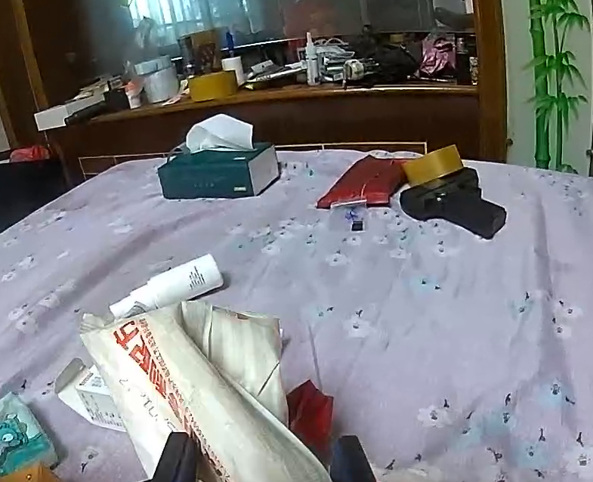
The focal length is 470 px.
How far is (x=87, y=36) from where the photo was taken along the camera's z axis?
130.7cm

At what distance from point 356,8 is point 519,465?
960 millimetres

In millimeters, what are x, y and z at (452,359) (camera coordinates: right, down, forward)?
(103, 74, 284)

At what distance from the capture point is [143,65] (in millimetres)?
1066

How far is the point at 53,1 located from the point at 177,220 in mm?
1185

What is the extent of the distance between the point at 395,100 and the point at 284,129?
9.25 inches

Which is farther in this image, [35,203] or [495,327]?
[35,203]

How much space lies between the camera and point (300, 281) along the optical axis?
394 millimetres

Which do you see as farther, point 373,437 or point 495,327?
point 495,327

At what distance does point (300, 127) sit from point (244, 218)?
44.5cm

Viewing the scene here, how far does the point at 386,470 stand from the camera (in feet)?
0.693

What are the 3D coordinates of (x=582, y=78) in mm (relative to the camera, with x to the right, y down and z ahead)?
(591, -365, 795)

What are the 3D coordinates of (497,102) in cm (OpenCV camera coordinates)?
(37.2, -27.0, 78.5)

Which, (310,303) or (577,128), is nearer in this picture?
(310,303)

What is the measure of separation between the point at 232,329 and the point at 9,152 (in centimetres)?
157.9

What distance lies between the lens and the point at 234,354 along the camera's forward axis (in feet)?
0.426

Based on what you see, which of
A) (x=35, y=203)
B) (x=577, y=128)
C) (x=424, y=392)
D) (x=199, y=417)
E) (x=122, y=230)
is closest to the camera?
(x=199, y=417)

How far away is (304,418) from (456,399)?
107mm

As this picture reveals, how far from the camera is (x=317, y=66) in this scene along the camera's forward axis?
0.901 m

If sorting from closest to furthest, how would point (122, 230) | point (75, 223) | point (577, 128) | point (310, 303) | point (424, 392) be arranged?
point (424, 392), point (310, 303), point (122, 230), point (75, 223), point (577, 128)

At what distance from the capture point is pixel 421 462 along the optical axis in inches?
8.40

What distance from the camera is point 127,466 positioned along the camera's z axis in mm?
230

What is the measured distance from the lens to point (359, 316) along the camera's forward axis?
342 mm
